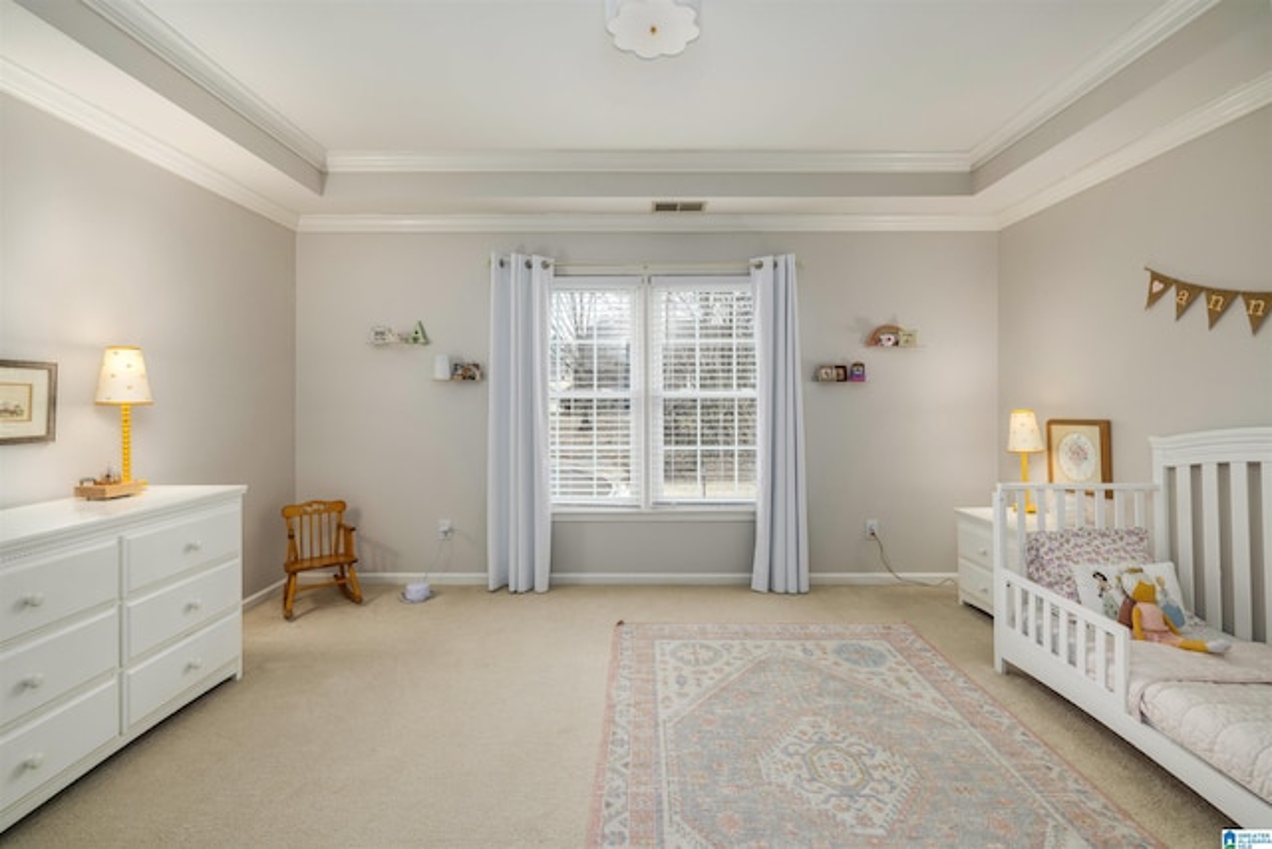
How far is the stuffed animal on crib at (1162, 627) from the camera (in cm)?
222.7
